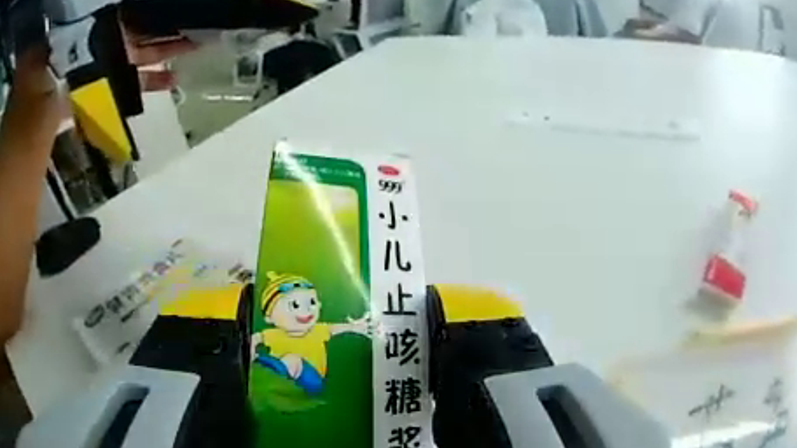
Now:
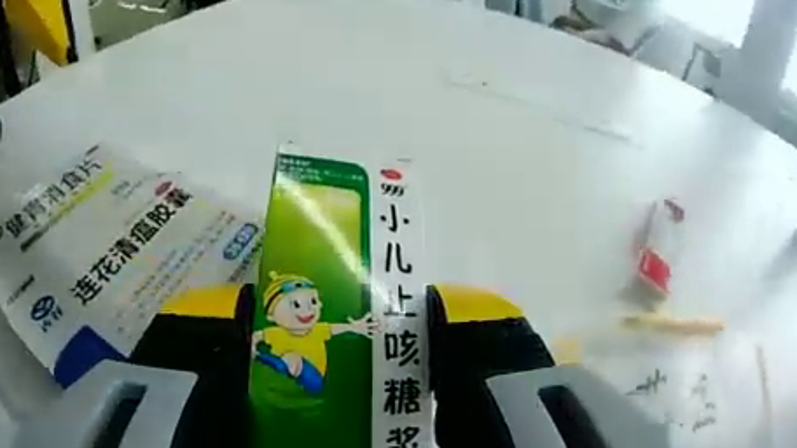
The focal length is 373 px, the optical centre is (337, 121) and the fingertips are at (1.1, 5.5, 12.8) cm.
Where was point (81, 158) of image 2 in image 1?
[168, 250]
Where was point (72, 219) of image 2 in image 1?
[161, 297]
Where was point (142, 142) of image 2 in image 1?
[220, 232]
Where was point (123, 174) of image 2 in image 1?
[202, 260]
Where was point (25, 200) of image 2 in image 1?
[122, 285]
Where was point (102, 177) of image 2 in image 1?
[185, 264]
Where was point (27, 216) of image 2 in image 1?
[124, 297]
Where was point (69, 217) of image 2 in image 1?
[159, 296]
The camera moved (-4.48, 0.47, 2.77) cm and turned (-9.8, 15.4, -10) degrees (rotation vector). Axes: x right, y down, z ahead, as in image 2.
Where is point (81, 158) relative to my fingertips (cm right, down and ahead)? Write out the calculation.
In image 1: (168, 250)
Lens distortion: too large to triangulate
Estimated depth ~ 18.2 cm
Right of the camera ~ -15.2 cm
Down from the camera ~ 2.2 cm
From the fingertips = (right, down, depth) - fingertips = (-15.2, 2.2, 18.2) - (1.1, 5.5, 12.8) = (-16.3, -3.3, 5.4) cm
Between the fingers? no
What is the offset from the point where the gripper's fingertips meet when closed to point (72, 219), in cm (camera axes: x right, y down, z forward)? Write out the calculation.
In image 1: (161, 297)
Lens distortion: too large to triangulate
Estimated depth ~ 14.5 cm
Right of the camera ~ -13.1 cm
Down from the camera ~ 4.8 cm
From the fingertips = (right, down, depth) - fingertips = (-13.1, 4.8, 14.5) - (1.1, 5.5, 12.8) = (-14.2, -0.7, 1.7) cm
Between the fingers? no
